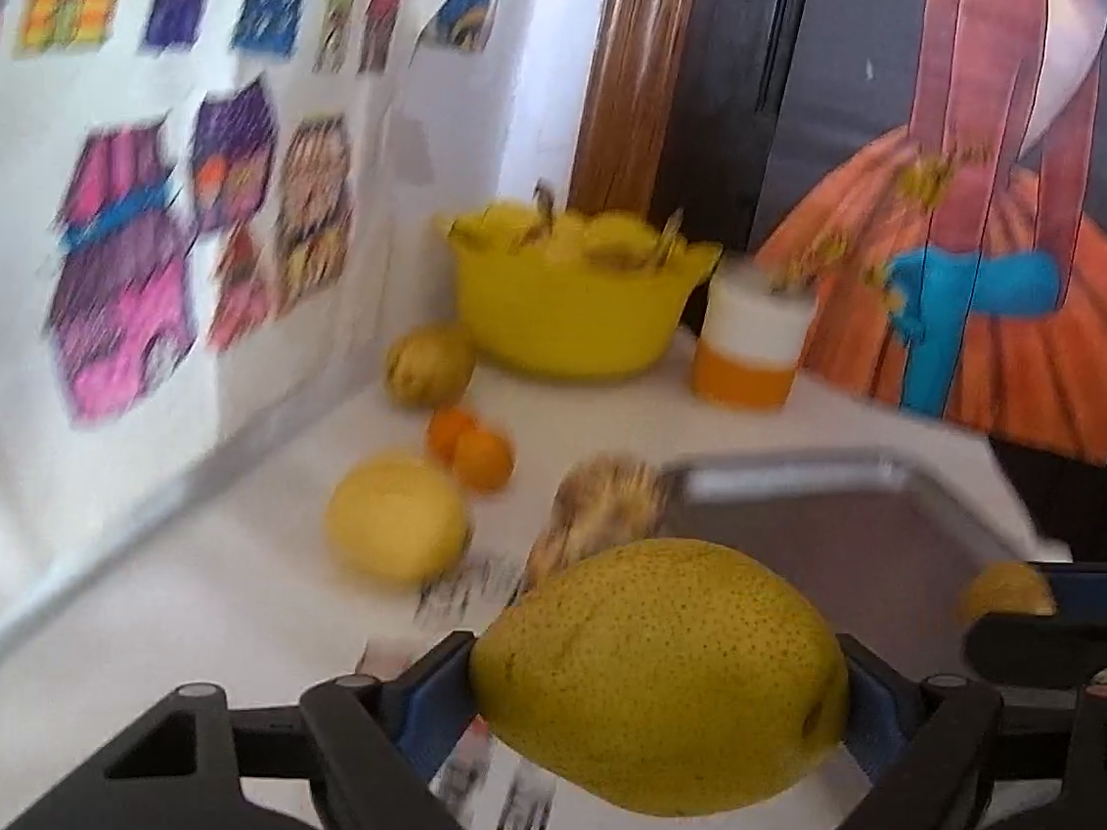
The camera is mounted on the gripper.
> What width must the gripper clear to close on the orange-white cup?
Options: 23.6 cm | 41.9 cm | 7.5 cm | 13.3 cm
7.5 cm
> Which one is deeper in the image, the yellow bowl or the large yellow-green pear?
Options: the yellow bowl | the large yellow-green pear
the yellow bowl
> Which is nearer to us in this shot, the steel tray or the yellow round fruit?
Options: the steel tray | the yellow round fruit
the yellow round fruit
